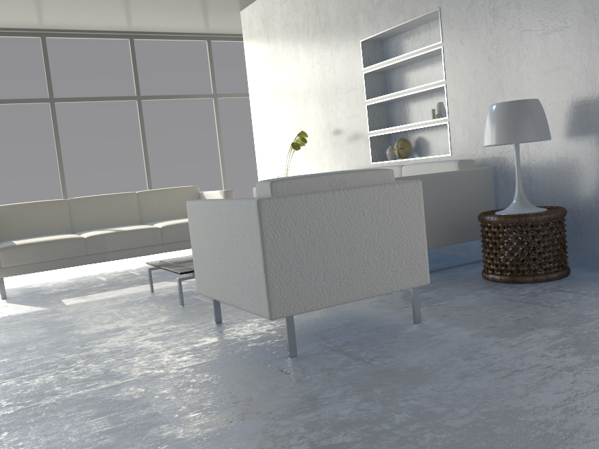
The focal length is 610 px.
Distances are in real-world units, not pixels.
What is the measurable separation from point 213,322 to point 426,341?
1117 millimetres

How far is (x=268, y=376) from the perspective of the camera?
2049 mm

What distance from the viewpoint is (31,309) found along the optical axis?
3.81 metres

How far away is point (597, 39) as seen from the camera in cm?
308

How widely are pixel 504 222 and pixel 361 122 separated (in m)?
2.17

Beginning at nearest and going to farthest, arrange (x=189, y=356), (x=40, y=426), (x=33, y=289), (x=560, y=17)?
(x=40, y=426), (x=189, y=356), (x=560, y=17), (x=33, y=289)

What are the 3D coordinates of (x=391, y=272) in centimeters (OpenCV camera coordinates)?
(37, 19, 242)

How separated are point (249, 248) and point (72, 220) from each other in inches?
129

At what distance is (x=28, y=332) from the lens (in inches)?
123

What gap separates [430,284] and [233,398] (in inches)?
66.6

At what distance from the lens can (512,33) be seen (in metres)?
3.55

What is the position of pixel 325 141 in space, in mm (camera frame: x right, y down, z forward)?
(237, -755, 5514)

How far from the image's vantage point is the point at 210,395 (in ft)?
6.30

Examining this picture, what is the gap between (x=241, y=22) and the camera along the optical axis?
7203mm

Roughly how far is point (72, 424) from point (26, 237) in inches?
137

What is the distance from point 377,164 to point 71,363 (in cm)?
304

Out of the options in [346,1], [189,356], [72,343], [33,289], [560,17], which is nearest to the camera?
[189,356]

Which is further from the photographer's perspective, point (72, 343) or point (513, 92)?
point (513, 92)

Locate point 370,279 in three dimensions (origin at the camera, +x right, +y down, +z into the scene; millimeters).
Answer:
(279, 216, 2370)

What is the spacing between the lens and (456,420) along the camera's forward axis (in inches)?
60.8

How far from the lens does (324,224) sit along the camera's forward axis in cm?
226

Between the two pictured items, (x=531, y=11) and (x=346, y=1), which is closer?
(x=531, y=11)

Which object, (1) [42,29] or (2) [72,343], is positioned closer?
(2) [72,343]
